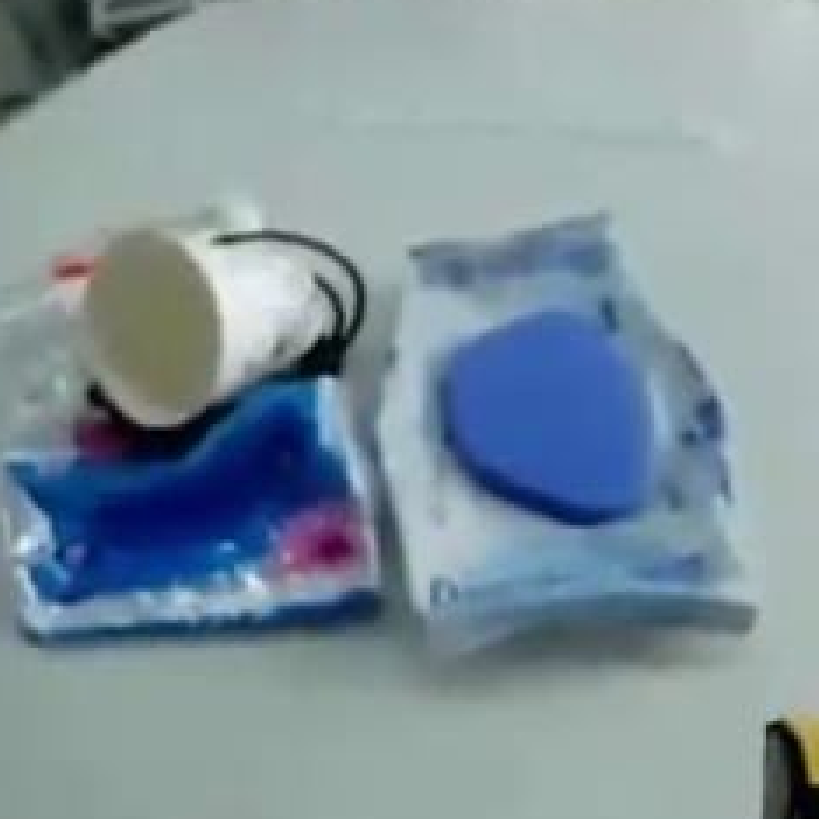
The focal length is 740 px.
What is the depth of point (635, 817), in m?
0.166
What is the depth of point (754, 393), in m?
0.267
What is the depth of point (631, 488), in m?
0.236
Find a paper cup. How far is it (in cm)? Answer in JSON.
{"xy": [190, 316], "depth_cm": 25.1}
